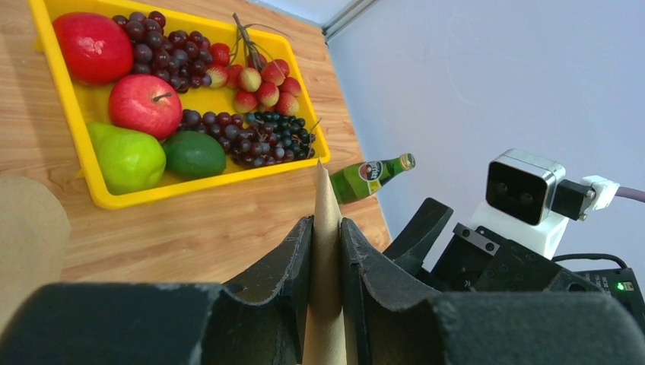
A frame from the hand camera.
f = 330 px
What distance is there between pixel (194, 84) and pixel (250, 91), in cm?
8.6 cm.
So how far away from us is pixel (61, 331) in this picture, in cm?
3.1 cm.
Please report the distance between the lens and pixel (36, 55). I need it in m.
0.363 m.
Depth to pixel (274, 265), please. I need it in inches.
3.5 in.
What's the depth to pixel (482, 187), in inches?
27.5 in.
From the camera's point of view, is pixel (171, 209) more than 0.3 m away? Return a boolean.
True
